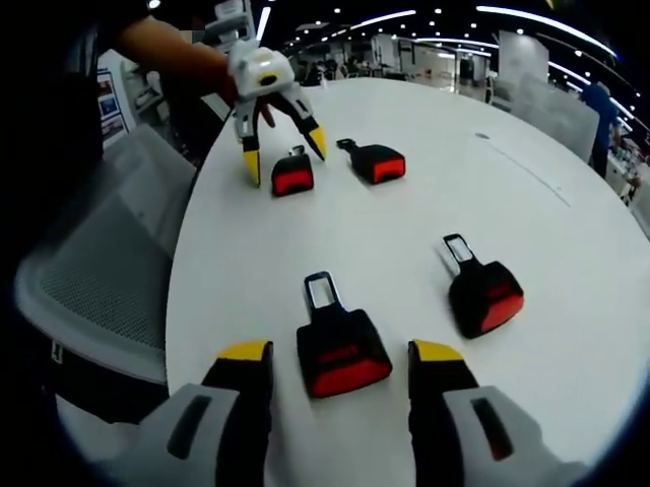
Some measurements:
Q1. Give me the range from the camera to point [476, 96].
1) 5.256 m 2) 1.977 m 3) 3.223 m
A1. 3

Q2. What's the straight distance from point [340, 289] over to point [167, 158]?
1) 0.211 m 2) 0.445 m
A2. 2

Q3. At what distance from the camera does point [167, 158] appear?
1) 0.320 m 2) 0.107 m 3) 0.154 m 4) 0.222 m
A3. 1

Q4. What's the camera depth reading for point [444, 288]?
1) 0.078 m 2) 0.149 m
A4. 2

